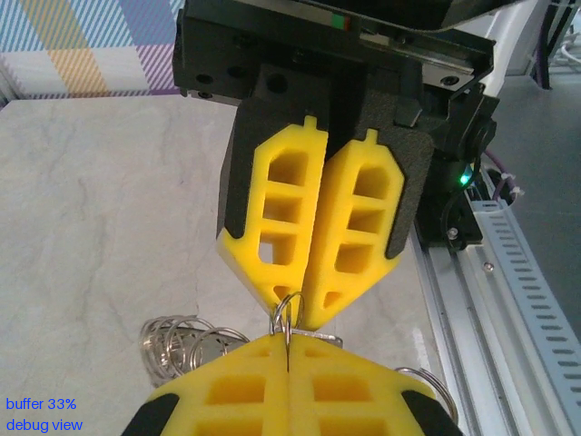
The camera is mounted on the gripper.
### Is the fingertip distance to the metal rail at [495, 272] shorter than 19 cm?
no

